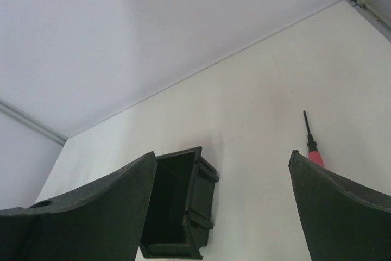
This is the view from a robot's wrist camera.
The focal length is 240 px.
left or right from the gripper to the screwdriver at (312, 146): Right.
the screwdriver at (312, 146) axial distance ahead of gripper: 14.0 centimetres.
